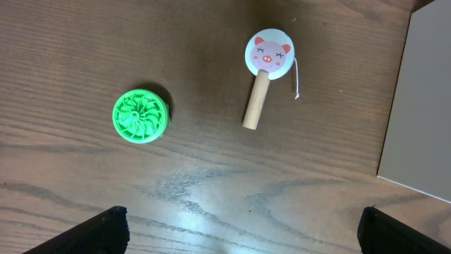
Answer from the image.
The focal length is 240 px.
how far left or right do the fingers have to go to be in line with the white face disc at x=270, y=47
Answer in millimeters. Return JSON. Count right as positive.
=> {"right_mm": 30}
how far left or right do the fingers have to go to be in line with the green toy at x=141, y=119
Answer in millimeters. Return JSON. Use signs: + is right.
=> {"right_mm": -93}
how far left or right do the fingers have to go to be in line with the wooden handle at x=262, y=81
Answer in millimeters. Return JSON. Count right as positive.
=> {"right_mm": 22}
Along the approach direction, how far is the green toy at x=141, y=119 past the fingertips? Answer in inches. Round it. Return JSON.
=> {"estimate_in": 6}
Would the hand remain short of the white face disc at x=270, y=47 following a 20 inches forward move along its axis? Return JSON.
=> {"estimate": false}
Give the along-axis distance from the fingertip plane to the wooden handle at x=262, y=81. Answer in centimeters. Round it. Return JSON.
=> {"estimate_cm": 17}
